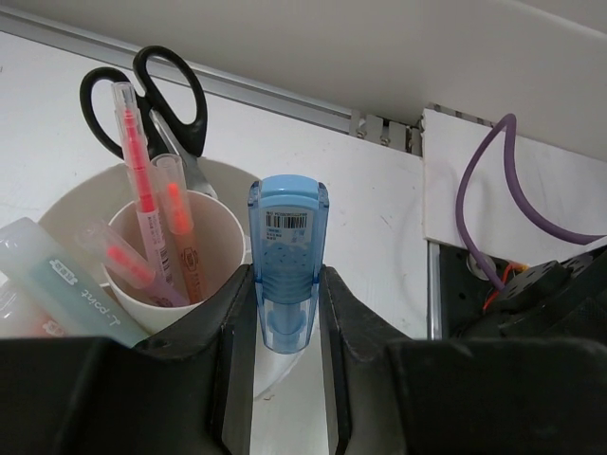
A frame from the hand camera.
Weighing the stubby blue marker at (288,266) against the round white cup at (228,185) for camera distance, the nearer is the stubby blue marker.
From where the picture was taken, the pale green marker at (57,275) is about 151 millimetres away.
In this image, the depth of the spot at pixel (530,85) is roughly 408 millimetres.
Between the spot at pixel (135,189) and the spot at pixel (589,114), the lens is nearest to the spot at pixel (135,189).
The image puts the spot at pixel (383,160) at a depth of 394 millimetres.
